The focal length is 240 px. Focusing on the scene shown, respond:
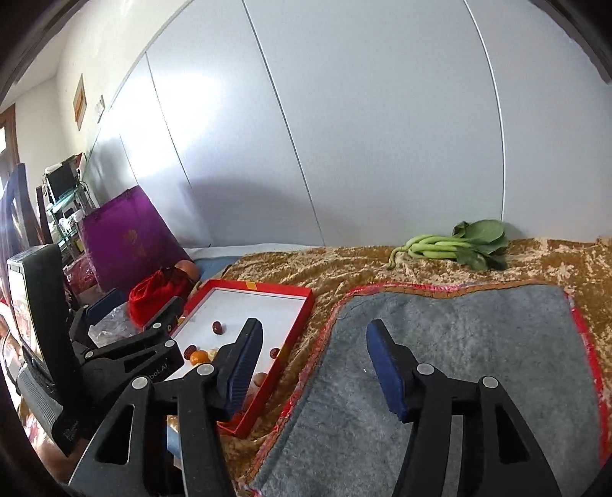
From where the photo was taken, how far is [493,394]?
52 mm

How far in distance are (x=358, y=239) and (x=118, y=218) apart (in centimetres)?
57.8

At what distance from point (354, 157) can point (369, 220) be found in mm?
131

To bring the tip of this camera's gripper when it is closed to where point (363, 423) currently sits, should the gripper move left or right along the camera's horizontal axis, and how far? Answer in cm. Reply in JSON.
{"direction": "right", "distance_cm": 5.5}

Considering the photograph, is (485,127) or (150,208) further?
(150,208)

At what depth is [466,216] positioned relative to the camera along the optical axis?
357mm

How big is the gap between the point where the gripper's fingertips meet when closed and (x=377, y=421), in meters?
0.170

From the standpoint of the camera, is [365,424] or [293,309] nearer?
[365,424]

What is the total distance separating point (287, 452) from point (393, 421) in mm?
119

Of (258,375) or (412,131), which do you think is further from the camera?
(412,131)

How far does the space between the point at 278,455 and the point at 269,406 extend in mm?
76

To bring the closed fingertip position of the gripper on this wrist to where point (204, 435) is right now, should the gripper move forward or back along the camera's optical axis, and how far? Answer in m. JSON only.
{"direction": "back", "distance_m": 0.083}

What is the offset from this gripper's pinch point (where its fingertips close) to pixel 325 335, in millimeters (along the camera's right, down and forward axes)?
(18, 68, 196)

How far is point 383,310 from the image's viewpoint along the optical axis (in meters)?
0.328

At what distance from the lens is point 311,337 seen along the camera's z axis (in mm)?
340

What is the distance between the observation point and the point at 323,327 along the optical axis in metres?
0.337

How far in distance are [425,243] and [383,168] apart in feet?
0.513

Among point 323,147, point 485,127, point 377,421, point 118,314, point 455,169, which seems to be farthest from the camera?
point 118,314

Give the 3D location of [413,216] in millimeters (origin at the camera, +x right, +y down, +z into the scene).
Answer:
(191, -86, 409)

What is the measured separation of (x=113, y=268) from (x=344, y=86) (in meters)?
0.656

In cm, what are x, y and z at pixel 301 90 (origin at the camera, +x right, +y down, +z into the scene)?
(-2.0, -31.2, 34.2)

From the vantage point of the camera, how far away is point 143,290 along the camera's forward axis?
0.434 meters

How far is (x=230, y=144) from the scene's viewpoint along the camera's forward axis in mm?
476

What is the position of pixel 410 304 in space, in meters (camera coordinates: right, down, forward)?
(0.143, 0.061, 0.318)

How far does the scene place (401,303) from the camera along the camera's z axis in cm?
32.4

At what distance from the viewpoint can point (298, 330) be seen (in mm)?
348

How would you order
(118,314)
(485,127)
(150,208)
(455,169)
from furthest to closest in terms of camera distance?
1. (150,208)
2. (118,314)
3. (455,169)
4. (485,127)
